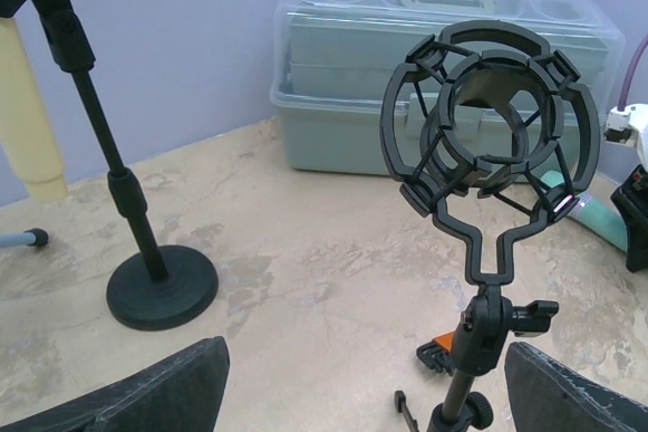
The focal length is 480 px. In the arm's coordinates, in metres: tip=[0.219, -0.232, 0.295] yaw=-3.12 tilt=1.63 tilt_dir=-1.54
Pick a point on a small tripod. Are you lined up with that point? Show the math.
Small tripod: at (493, 317)
Spot straight below the gripper: below the picture
Offset right in the picture ~ 0.051 m
Offset up in the picture ~ 0.037 m
Picture right, in the arm's axes = (cos(yaw), sin(yaw)) = (cos(-3.12), sin(-3.12)) = (-1.000, -0.022)
Picture up, in the arm's axes = (-sin(yaw), cos(yaw)) = (0.022, -1.000)
Move = offset right * picture right + offset up * picture up = 0.051 * (-1.000, -0.022) + 0.037 * (0.022, -1.000) = (-0.050, -0.038) m
New position = tip + move = (0.219, -0.232) + (-0.050, -0.038) = (0.169, -0.270) m
Distance to move = sqrt((-0.050)**2 + (-0.038)**2) = 0.063 m
Lined up (within 0.02 m)? 0.063 >= 0.02, so no
